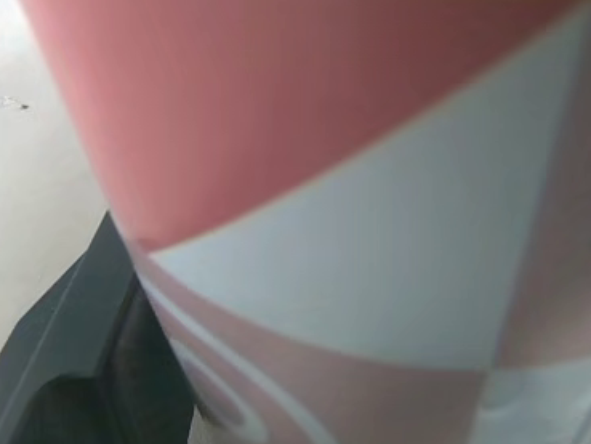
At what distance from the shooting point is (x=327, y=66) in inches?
1.57

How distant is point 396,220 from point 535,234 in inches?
0.41

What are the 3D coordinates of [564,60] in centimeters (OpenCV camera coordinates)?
(1.7, -1.0, 3.7)

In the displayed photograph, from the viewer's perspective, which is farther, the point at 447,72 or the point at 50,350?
the point at 50,350

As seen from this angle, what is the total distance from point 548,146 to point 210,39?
24mm

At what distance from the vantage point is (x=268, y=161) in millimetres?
47

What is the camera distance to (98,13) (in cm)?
4.6

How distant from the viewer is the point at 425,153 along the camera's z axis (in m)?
0.043

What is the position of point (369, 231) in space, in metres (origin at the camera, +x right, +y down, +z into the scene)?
(0.006, 0.001, 0.048)

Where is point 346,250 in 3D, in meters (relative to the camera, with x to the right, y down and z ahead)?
(0.004, 0.002, 0.050)

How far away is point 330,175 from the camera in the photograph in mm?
45

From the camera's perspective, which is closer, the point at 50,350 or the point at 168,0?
the point at 168,0

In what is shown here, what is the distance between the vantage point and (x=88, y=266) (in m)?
0.068

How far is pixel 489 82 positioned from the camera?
3.9 cm

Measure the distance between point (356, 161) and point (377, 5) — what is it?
0.011m

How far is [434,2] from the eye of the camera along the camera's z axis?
0.036 metres

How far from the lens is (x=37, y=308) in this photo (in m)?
0.065

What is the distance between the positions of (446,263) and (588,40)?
20mm

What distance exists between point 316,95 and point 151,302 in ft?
0.108
